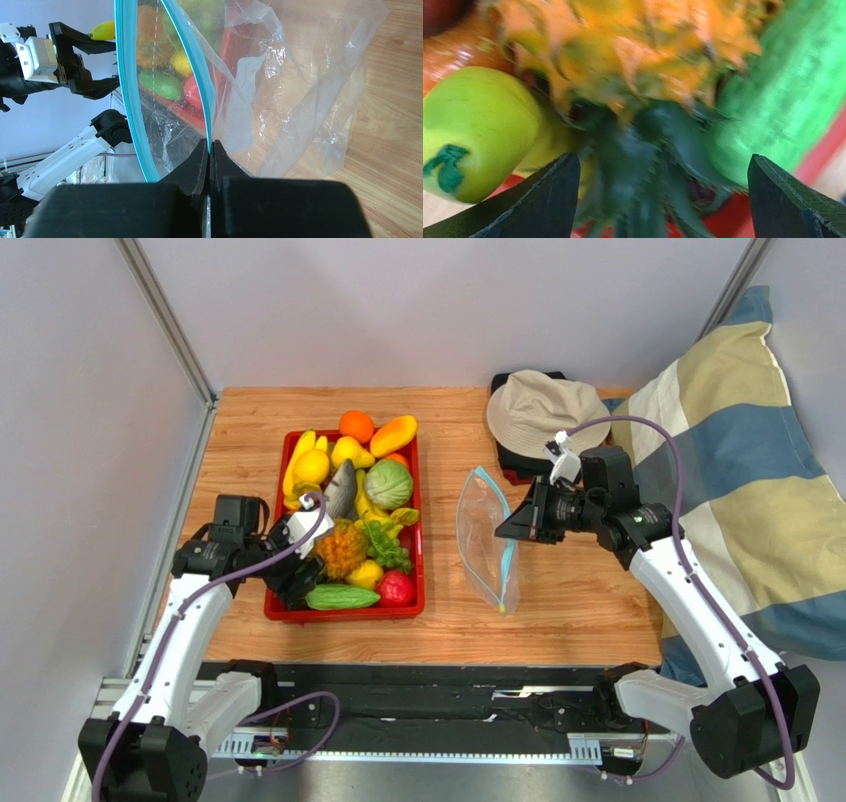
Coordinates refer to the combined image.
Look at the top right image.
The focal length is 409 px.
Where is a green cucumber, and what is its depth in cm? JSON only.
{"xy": [825, 46], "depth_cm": 15.8}
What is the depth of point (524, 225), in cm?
9.3
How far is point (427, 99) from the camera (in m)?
0.108
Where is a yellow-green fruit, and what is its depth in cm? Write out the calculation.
Position in the image: (470, 131)
Edge pixels: (427, 94), (510, 173)
Span in pixels = √((510 − 427)² + (173 − 94)²) = 115 px
Physical span ≈ 3.0 cm
Distance = focal length × physical span / span in pixels = 409 × 3.0 / 115 = 10.7 cm
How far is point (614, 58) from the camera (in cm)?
11.3
